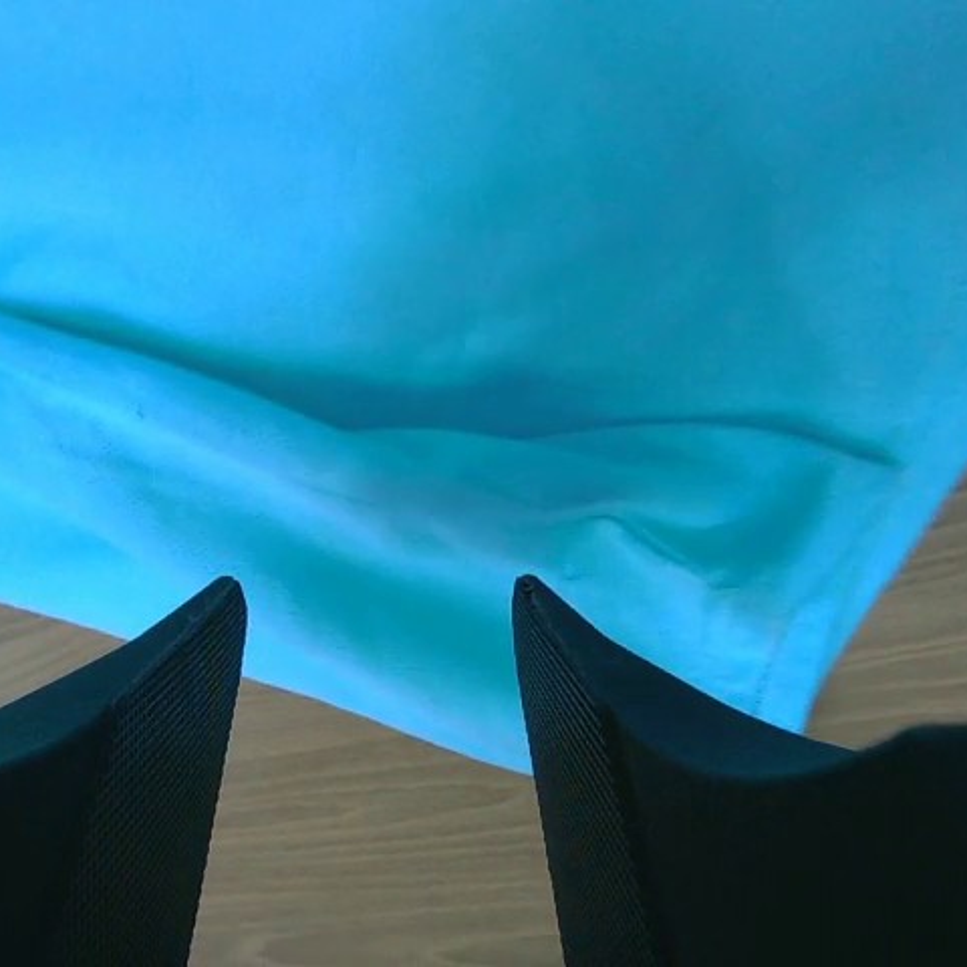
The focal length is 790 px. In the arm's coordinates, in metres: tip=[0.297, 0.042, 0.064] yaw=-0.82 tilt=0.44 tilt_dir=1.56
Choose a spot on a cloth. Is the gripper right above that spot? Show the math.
Cloth: at (361, 202)
Spot straight below the gripper: (443, 469)
Error right in the picture: about -0.020 m
Error up in the picture: about 0.058 m
Picture right, in the arm's axes = (cos(yaw), sin(yaw)) = (cos(-0.82), sin(-0.82)) = (0.682, -0.731)
Picture up, in the arm's axes = (-sin(yaw), cos(yaw)) = (0.731, 0.682)
Move = error right * picture right + error up * picture up = -0.020 * (0.682, -0.731) + 0.058 * (0.731, 0.682) = (0.029, 0.054) m
New position = tip + move = (0.297, 0.042) + (0.029, 0.054) = (0.326, 0.096) m
Length of the move = sqrt(0.029^2 + 0.054^2) = 0.061 m
Lined up (within 0.02 m)? 0.061 >= 0.02, so no
